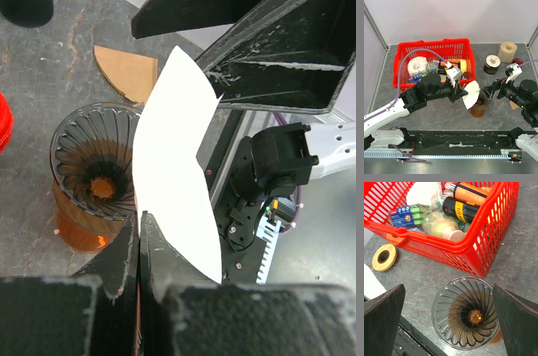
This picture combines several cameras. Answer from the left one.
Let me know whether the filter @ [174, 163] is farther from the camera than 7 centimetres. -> yes
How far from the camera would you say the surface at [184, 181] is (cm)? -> 14.5 centimetres
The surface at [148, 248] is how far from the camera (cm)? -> 9.6 centimetres
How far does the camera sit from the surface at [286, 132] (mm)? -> 436 millimetres
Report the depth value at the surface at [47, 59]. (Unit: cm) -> 50.5 centimetres
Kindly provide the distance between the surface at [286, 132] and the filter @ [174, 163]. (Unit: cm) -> 33.9 centimetres
